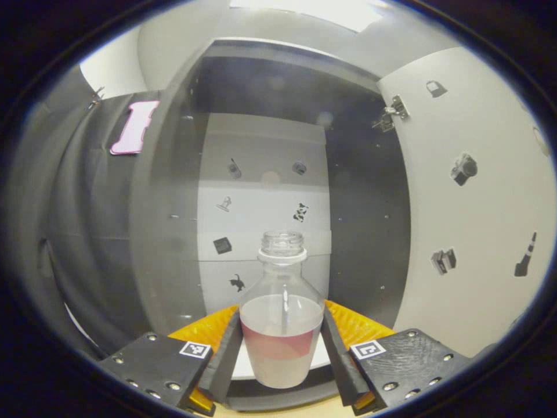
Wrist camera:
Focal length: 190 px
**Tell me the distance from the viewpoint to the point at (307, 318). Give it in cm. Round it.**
9 centimeters.

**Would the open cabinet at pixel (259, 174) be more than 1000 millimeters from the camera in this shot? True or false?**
False.

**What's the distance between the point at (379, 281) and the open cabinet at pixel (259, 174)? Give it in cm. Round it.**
43 centimeters.

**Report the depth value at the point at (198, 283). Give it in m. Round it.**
0.37 meters.

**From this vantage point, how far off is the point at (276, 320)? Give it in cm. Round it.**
9 centimeters.

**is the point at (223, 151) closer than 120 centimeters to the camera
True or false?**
True.

